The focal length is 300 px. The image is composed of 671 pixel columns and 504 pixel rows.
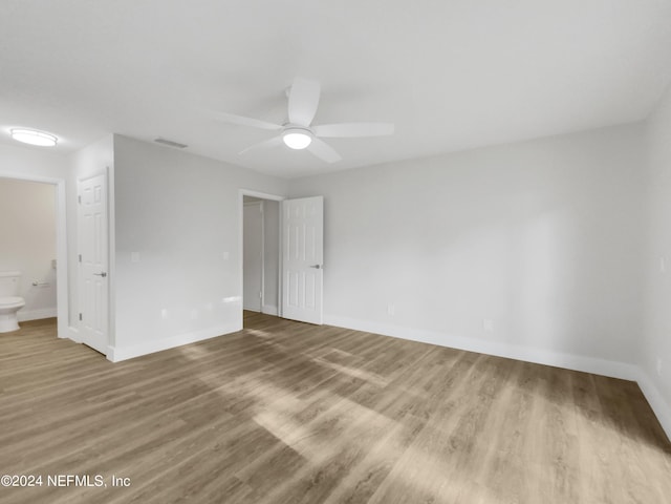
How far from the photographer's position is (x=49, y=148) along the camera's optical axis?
3.87m

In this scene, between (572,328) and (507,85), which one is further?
(572,328)

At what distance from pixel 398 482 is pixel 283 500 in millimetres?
627

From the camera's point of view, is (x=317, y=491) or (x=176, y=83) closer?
(x=317, y=491)

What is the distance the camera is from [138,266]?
3533 mm

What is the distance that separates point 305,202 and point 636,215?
408 cm

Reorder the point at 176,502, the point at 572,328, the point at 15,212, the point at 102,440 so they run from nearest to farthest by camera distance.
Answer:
1. the point at 176,502
2. the point at 102,440
3. the point at 572,328
4. the point at 15,212

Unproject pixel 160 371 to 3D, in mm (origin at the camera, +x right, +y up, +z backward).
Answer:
(-1784, -1216, -3117)

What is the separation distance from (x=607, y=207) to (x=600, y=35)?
2.00 meters

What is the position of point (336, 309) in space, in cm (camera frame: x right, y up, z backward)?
(1, -94, -499)

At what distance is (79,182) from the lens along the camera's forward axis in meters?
3.90

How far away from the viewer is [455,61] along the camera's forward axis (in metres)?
2.02

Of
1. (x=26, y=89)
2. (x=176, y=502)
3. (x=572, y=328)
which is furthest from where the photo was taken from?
(x=572, y=328)

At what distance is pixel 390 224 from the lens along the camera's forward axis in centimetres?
446

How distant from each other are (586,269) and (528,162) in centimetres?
131

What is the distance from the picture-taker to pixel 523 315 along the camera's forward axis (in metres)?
3.50

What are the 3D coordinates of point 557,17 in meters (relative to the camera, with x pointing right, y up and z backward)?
(1.19, 1.25, -1.63)

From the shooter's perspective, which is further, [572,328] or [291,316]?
[291,316]

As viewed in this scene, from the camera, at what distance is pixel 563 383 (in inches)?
115

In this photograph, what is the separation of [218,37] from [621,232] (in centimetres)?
391

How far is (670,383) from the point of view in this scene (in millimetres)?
2139

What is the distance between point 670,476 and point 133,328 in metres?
4.59

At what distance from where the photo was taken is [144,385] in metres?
2.79
